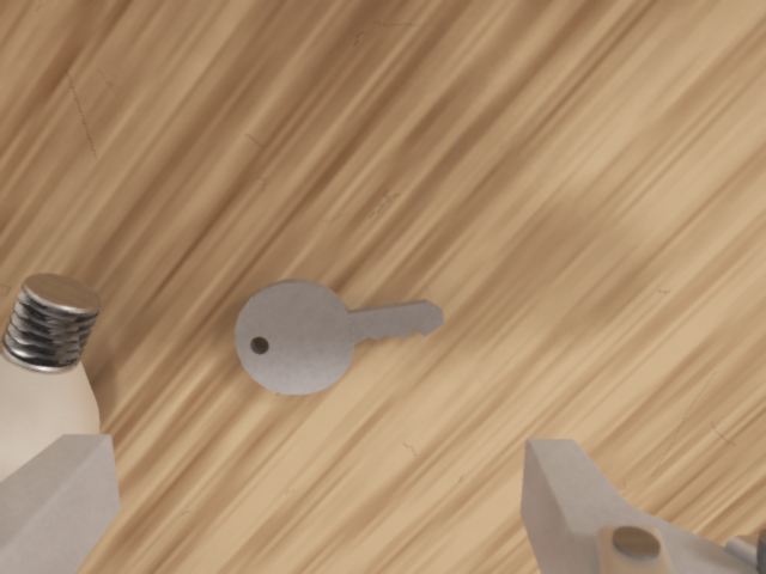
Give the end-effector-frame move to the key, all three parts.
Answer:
left 0.5cm, up 0.9cm, forward 4.0cm
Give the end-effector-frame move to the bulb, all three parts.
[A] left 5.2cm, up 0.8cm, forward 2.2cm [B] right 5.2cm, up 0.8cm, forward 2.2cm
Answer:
A
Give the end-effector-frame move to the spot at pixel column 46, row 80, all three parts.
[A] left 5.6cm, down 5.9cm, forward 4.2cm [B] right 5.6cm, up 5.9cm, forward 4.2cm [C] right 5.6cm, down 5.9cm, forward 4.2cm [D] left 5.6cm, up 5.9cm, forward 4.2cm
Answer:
D
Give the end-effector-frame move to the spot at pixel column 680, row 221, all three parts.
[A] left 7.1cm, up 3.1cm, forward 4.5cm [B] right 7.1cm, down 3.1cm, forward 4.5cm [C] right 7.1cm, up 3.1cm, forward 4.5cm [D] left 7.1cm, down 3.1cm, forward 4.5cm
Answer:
C
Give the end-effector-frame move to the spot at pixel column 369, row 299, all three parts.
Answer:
right 0.6cm, up 1.5cm, forward 4.4cm
